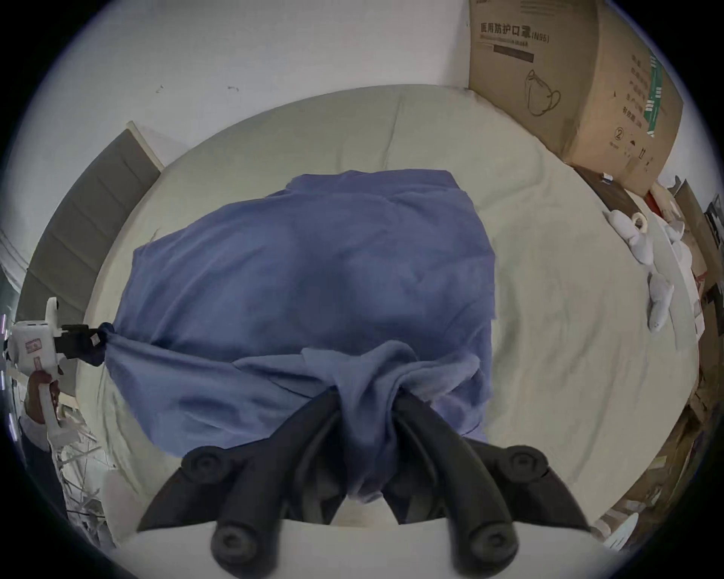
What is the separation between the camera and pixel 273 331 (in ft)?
0.563

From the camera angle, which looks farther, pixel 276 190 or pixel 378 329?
pixel 276 190

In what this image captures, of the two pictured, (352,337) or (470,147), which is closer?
(352,337)

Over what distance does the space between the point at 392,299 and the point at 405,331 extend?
0.027 metres

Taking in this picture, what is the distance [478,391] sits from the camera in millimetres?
124

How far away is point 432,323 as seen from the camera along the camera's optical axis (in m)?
0.153

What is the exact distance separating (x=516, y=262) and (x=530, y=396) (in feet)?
0.423

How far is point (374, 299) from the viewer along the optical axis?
6.60 inches

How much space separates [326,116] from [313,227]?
0.427 m

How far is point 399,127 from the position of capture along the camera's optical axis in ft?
1.090

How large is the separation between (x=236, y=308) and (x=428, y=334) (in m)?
0.177

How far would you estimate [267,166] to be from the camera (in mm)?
327

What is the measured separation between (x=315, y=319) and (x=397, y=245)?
94 millimetres

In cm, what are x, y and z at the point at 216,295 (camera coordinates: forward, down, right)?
(20.0, 0.6, -15.9)

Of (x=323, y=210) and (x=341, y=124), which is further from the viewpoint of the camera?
(x=341, y=124)

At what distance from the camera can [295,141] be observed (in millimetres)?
361

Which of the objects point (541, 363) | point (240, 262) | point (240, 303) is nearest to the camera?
point (541, 363)

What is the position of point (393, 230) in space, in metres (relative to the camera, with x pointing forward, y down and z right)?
(0.187, -0.053, 0.029)

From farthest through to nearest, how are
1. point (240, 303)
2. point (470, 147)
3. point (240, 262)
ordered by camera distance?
point (470, 147) → point (240, 262) → point (240, 303)

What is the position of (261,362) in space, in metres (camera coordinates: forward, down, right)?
(0.148, 0.056, -0.077)

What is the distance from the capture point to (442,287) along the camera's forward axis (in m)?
0.160

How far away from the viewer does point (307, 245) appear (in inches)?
7.92

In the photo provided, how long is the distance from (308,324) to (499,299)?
16.8 cm
